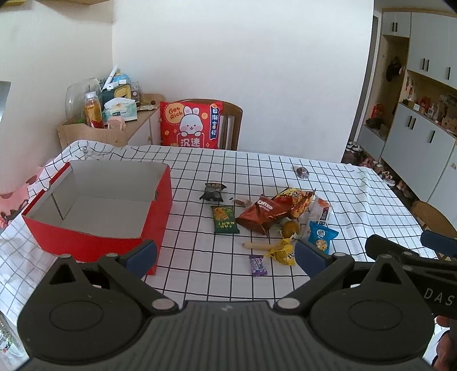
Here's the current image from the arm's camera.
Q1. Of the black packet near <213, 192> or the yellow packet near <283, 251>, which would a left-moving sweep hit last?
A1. the black packet

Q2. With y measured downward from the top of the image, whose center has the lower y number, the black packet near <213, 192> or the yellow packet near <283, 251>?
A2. the black packet

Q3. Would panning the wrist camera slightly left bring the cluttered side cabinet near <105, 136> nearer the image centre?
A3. yes

